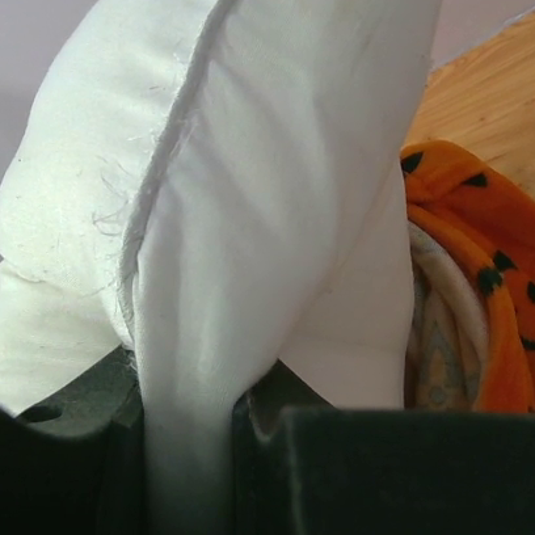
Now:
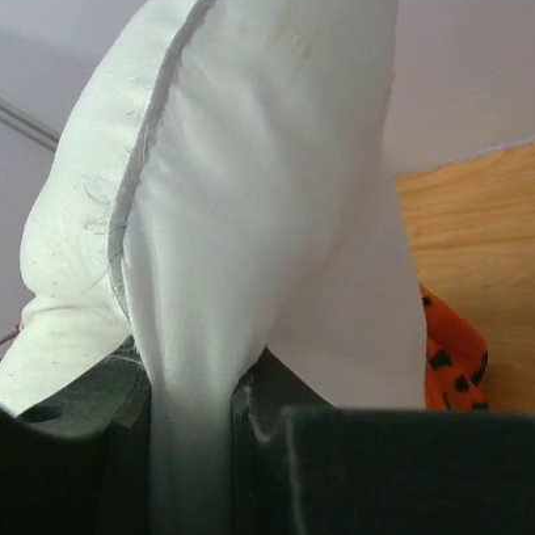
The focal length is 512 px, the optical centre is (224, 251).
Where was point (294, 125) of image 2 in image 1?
moved
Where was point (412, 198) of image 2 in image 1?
hidden
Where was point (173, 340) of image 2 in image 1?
moved
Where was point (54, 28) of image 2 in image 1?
out of view
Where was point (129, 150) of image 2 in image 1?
moved
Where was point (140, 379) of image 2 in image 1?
on the gripper
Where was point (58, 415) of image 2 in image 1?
on the gripper
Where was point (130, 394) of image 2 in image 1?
on the gripper
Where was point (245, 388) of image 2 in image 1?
on the gripper
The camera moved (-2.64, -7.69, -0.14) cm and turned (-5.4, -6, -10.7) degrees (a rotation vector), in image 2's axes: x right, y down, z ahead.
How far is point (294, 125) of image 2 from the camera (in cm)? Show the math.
Match in image 1: it moved, so can't triangulate
Depth ≈ 11.6 cm
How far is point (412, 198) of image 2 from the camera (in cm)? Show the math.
Match in image 1: hidden, so can't triangulate
Depth ≈ 65.4 cm
